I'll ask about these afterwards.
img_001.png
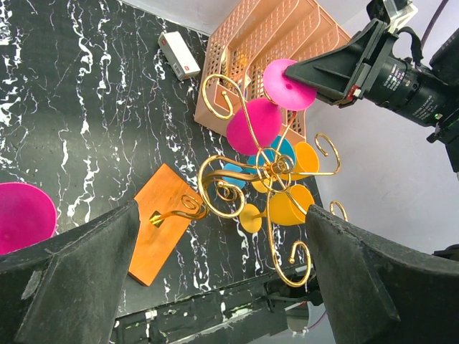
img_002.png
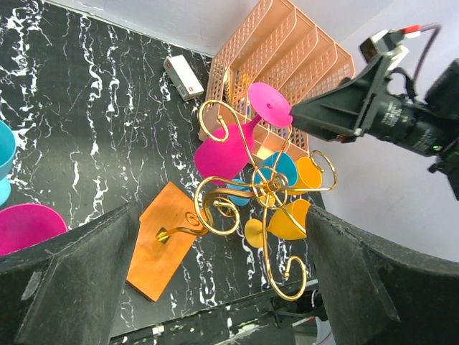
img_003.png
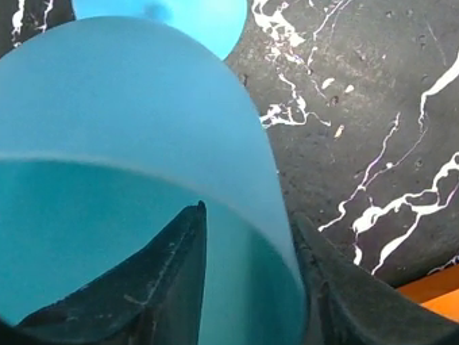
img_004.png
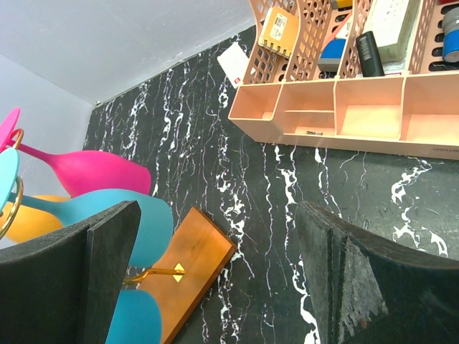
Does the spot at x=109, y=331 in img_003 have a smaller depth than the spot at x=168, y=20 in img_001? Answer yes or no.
yes
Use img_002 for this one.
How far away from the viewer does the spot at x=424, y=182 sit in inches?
29.3
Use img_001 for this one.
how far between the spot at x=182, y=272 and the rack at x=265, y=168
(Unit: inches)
13.3
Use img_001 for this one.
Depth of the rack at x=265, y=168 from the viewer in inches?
12.4
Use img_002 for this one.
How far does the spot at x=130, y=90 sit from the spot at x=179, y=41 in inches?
10.4
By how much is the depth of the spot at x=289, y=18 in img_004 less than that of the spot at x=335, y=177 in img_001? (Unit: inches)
17.5
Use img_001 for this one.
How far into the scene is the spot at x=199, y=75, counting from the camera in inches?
30.1
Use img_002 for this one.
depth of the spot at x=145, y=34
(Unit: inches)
29.8
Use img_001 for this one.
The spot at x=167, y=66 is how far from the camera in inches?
27.8
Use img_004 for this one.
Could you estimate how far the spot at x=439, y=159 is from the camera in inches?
13.8
